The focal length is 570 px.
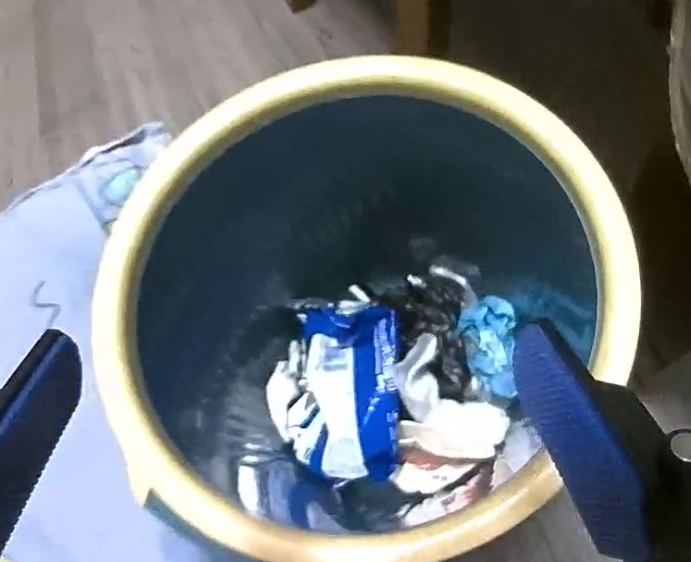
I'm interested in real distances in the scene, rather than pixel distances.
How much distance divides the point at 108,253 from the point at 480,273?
11.90 inches

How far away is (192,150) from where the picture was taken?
304 mm

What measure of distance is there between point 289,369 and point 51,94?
1.999ft

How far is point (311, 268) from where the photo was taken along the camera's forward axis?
0.440 m

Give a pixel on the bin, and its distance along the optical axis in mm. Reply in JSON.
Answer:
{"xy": [115, 306], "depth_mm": 274}

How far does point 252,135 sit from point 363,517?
0.304 metres

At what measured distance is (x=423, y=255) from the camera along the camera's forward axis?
480 mm

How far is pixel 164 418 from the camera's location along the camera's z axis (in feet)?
0.897

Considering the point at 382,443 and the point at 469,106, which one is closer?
the point at 469,106

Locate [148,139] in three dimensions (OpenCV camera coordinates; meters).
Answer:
(-0.149, -0.104, 0.402)

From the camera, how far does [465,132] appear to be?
0.310 metres

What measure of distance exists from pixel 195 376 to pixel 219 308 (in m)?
0.054

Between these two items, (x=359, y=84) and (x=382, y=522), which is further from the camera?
(x=382, y=522)

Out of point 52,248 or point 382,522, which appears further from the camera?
point 382,522

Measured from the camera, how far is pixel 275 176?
1.142ft

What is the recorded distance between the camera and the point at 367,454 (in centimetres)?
39.2

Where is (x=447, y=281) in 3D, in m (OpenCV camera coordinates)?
(0.086, 0.002, 0.478)

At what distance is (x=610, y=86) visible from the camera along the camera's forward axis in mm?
583
